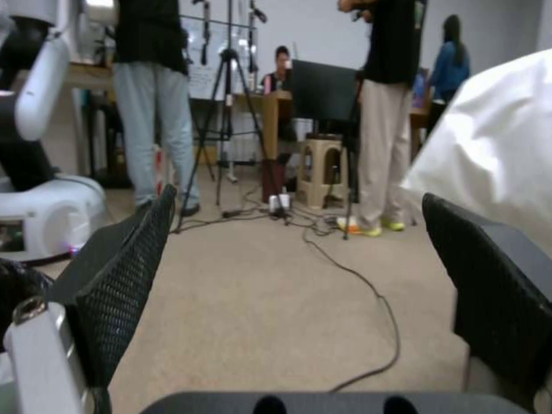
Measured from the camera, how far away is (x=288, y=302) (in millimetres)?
1079

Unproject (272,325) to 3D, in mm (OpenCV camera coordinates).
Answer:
(-11, 291, 950)

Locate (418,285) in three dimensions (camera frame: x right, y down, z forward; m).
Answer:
(0.623, 0.258, 1.260)

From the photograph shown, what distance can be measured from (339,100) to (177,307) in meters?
1.85

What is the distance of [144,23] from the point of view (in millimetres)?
1595

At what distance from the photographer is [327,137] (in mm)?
2310

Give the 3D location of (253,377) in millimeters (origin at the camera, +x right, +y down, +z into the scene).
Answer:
(-58, 327, 742)

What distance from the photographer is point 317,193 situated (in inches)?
92.06

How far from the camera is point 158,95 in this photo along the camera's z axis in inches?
70.35

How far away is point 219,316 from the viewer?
3.203 feet

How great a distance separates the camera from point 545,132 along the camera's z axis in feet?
0.96

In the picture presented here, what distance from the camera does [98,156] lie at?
3235mm

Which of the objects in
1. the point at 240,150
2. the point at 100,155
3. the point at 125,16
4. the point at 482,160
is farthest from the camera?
the point at 240,150

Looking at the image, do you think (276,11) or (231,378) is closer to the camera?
(231,378)

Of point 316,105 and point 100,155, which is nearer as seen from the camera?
point 316,105

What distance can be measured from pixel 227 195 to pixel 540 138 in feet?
8.08

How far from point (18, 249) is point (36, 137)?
350 millimetres

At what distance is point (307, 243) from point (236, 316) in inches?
29.84

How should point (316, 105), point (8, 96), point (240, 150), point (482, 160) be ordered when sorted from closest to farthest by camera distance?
point (482, 160)
point (8, 96)
point (316, 105)
point (240, 150)

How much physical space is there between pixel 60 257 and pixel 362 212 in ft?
5.31

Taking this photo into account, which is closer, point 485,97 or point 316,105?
point 485,97

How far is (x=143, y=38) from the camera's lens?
1602 mm

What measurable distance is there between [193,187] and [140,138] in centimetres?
40.5
